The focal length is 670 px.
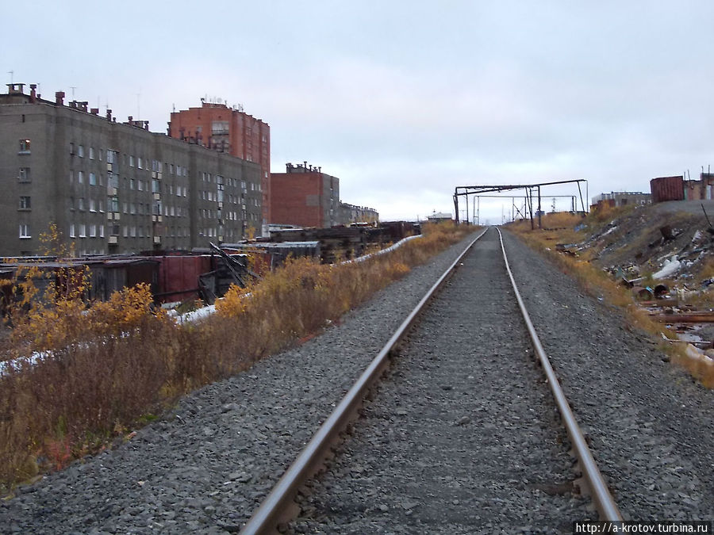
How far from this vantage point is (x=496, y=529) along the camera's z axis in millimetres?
3635

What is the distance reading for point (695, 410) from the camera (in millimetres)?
6457

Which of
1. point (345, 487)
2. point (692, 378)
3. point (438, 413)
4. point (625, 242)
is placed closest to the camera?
point (345, 487)

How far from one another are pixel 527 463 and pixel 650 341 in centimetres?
688

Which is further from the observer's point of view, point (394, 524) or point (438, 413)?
point (438, 413)

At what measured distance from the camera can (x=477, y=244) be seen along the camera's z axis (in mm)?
40219

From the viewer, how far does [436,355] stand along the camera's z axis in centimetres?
828

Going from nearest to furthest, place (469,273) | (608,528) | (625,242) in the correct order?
(608,528)
(469,273)
(625,242)

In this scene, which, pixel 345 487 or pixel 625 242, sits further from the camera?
pixel 625 242

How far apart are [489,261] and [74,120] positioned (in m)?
41.3

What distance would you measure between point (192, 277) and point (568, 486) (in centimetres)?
1900

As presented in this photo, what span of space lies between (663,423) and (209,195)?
7683cm

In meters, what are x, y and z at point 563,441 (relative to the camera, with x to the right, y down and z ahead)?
(1.54, 1.30, 4.96)

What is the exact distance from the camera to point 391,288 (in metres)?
16.2

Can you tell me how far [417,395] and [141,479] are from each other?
9.30 feet

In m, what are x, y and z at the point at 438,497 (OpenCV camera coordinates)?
(0.50, 1.40, 4.06)

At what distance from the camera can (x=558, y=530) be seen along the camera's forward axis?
3.61 m

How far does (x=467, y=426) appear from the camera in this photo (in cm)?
541

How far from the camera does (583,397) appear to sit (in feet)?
20.9

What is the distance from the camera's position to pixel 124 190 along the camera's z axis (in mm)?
60562

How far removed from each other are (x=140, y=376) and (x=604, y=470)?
13.1 feet

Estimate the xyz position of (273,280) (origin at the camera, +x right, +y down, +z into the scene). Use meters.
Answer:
(-1.66, 0.27, 13.26)
